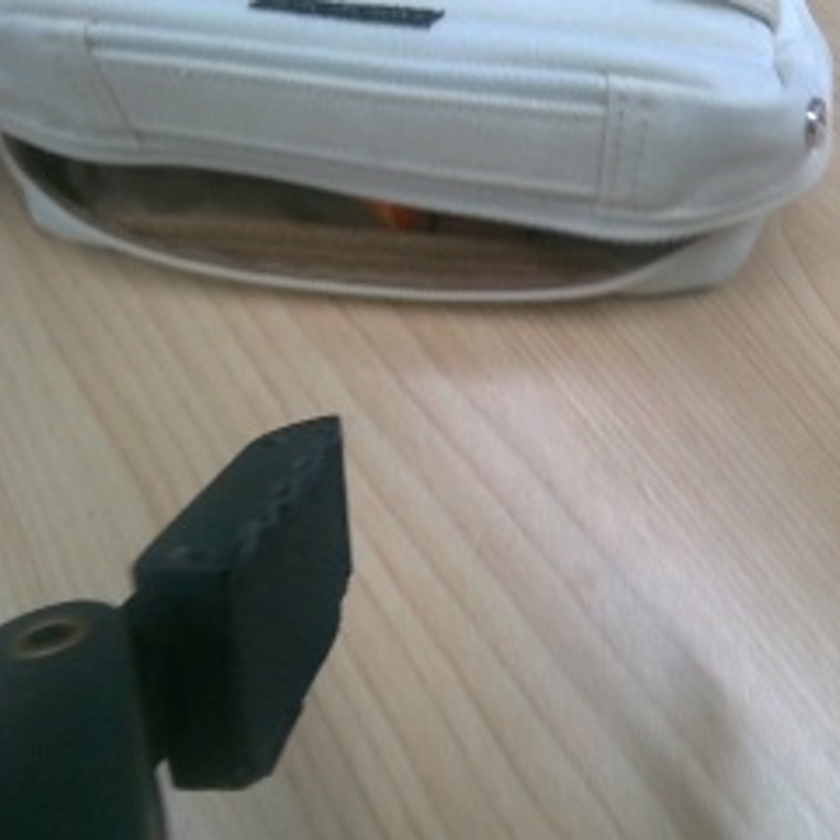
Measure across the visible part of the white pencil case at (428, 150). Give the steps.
Actual size ≈ 21.1 cm
Edge pixels: (5, 150), (827, 150)
Apparent size = 827 - 5 = 822 px
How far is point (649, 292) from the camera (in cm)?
19.3
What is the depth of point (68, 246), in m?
0.213
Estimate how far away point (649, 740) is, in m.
0.146
